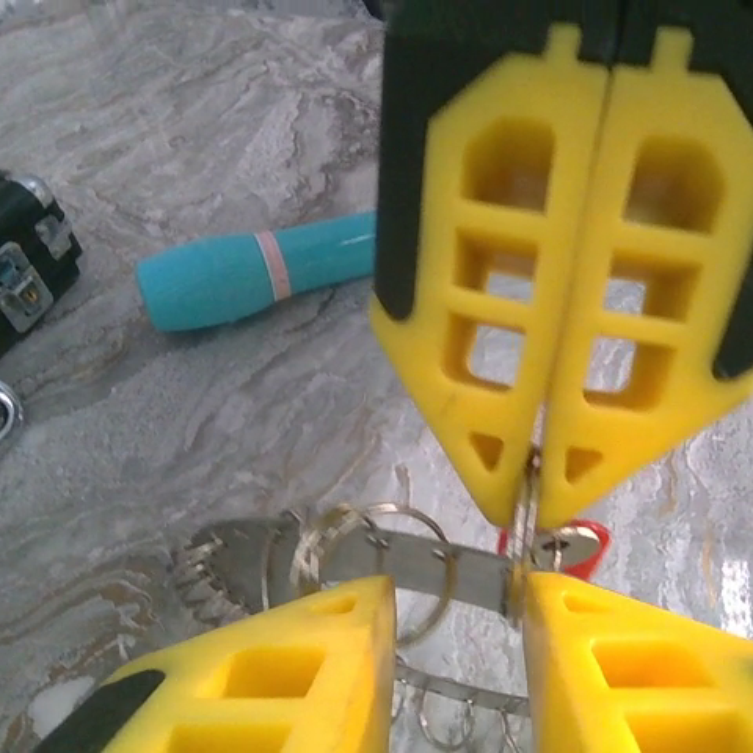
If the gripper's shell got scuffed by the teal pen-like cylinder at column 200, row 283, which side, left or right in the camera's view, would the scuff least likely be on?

right

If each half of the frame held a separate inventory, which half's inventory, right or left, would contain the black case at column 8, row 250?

left

